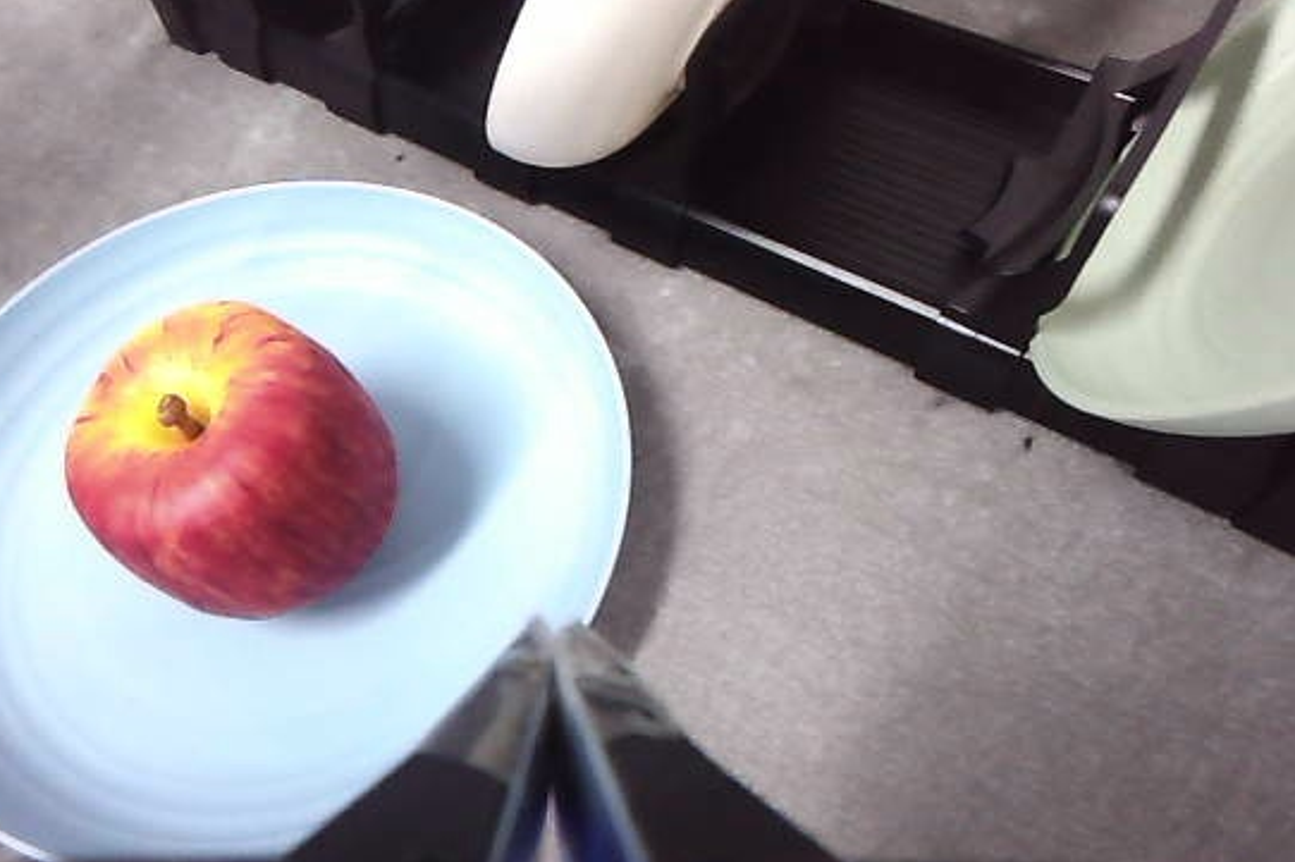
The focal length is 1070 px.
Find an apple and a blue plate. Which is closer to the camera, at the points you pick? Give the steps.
Apple: at (230, 462), depth ≈ 22.6 cm
Blue plate: at (91, 717), depth ≈ 27.1 cm
Depths: 22.6 < 27.1
Answer: apple
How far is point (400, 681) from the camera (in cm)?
26.7
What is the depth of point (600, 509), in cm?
26.9
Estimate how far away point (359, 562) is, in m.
0.262
